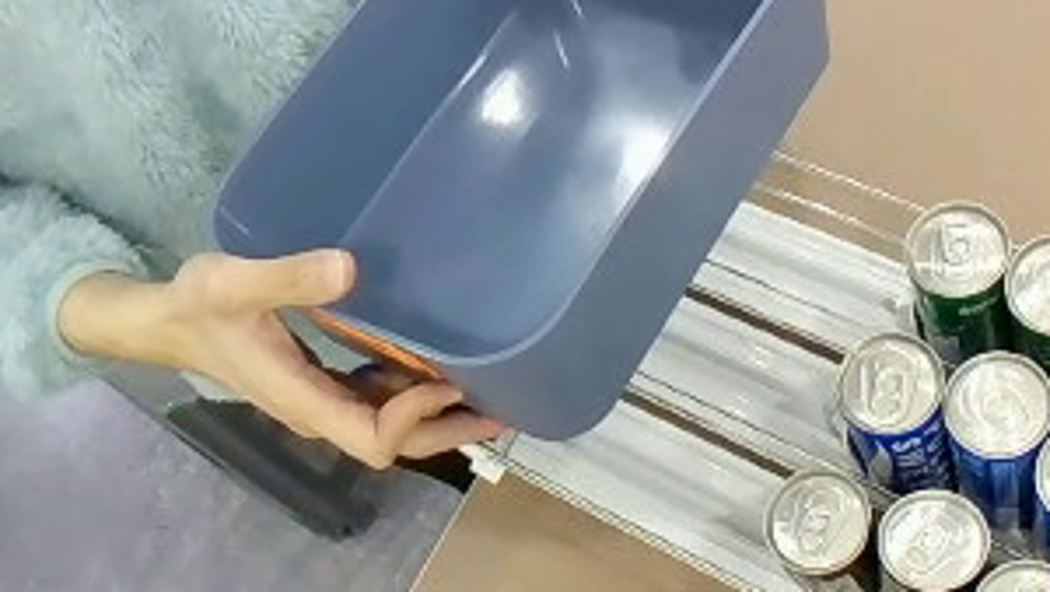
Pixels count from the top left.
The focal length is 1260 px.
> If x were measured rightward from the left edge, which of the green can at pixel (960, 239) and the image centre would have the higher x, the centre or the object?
the object
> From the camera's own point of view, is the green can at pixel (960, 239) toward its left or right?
right
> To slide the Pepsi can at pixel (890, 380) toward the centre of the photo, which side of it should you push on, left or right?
right
